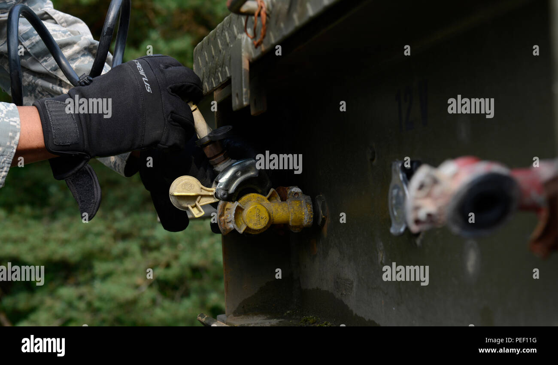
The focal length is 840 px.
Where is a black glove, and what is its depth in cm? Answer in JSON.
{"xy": [122, 115], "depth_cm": 85.9}
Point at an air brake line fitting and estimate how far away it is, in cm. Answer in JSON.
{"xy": [266, 212], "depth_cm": 90.6}
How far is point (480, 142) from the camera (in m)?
0.69
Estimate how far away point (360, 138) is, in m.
0.86
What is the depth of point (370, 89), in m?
0.84
